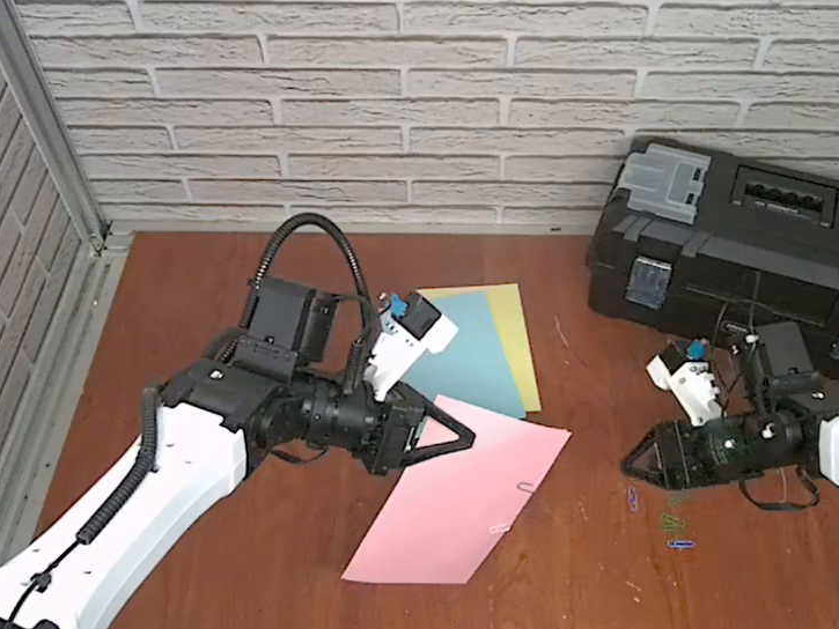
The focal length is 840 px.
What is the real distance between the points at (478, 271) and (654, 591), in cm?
49.4
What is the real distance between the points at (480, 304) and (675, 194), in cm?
30.2
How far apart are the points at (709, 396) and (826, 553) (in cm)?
25.1
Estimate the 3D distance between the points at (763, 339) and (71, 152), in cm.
92.8
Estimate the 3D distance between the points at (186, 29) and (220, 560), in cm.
63.0
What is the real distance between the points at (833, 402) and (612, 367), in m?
0.423
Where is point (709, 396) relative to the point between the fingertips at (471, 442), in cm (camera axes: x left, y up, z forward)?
-24.1, 3.2, 9.4
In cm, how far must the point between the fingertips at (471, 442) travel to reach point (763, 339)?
27.6
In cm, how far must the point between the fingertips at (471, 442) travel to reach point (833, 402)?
30.2
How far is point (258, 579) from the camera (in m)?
0.902
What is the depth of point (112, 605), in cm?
48.1
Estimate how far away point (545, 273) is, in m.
1.188
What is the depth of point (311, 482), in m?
0.982
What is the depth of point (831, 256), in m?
0.970
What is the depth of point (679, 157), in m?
1.067
